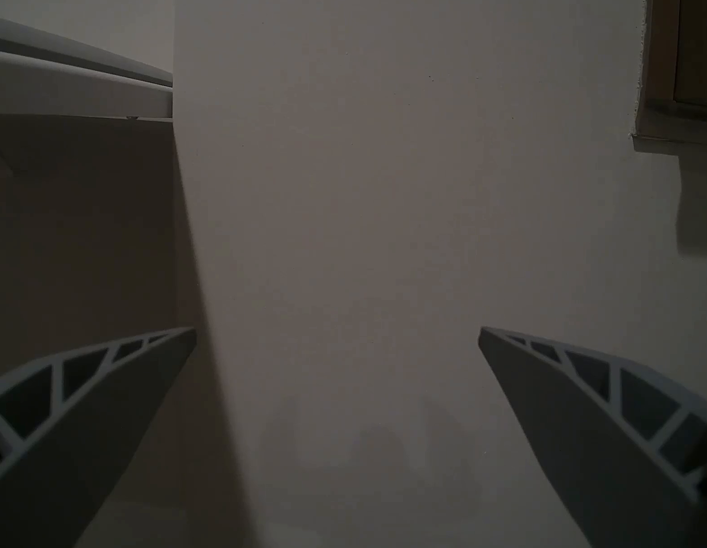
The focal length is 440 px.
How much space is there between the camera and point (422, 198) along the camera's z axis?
26.1 centimetres

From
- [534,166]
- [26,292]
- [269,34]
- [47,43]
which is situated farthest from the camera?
[26,292]

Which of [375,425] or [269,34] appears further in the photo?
[375,425]

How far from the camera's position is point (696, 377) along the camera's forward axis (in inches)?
12.58

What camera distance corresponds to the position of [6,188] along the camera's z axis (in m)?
0.37

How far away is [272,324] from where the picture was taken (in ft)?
0.92

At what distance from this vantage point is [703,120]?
9.87 inches

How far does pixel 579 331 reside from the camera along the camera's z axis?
0.30 meters

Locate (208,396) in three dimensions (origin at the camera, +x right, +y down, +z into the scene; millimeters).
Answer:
(-95, 83, 293)

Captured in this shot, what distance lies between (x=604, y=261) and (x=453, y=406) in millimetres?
140

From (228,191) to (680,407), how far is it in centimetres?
23.3

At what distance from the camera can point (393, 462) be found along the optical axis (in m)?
0.32

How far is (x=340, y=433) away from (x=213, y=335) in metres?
0.11

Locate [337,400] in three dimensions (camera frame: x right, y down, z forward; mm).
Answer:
(-10, 85, 300)

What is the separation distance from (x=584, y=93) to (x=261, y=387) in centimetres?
27.5

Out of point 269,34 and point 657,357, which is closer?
point 269,34

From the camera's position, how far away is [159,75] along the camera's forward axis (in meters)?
0.23

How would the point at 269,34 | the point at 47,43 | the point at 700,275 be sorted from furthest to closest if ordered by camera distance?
the point at 700,275 > the point at 269,34 > the point at 47,43

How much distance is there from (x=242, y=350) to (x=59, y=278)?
255mm

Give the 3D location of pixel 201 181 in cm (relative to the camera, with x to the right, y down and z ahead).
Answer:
(-8.9, -5.2, 24.7)

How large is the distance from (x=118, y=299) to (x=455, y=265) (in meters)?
0.33

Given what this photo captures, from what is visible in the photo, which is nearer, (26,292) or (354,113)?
(354,113)

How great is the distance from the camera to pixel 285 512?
32.8 centimetres
